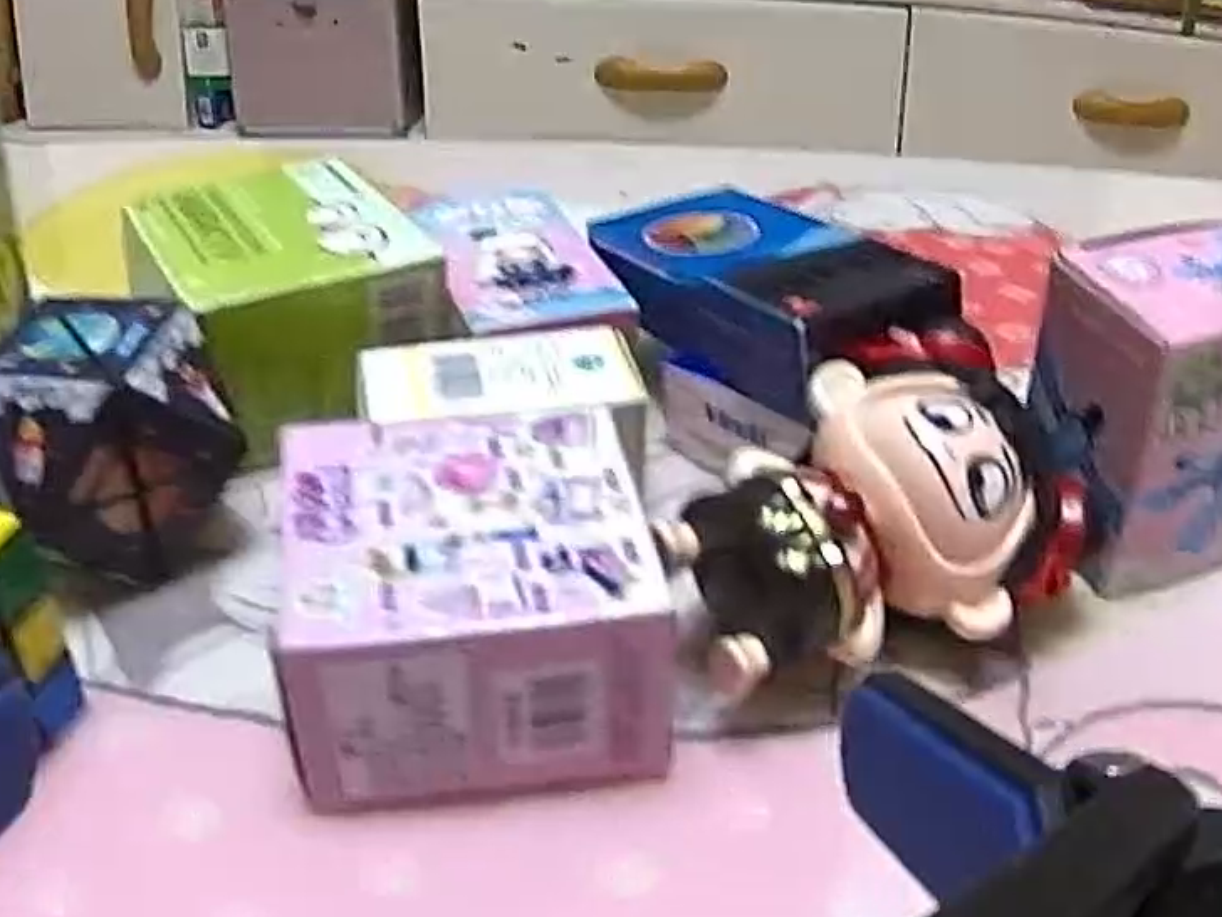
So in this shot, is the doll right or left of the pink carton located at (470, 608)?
right

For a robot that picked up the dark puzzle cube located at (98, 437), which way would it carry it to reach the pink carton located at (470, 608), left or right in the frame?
right

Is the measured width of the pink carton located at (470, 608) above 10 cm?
no

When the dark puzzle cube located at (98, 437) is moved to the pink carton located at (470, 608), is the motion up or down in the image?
down

